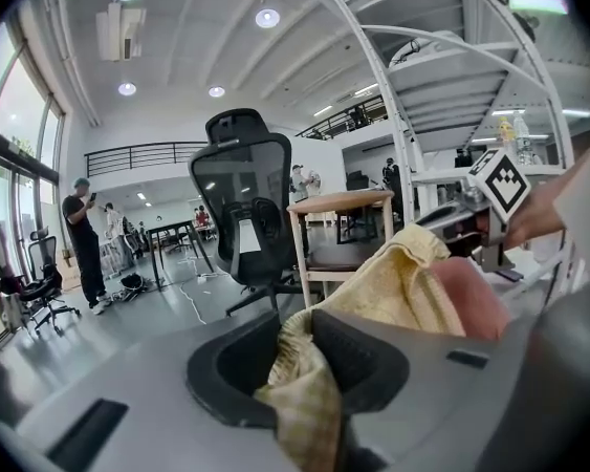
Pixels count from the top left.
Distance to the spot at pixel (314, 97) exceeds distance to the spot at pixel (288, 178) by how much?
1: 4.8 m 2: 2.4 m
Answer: 1
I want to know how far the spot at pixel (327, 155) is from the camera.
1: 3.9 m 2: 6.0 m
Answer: 1
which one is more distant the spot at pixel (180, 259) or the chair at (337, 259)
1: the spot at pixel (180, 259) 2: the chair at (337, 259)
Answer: 1
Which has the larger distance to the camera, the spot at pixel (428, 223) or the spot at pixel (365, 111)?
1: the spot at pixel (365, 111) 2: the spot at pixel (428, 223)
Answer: 1
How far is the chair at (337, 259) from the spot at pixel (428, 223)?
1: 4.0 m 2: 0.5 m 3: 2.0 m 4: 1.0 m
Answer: 2
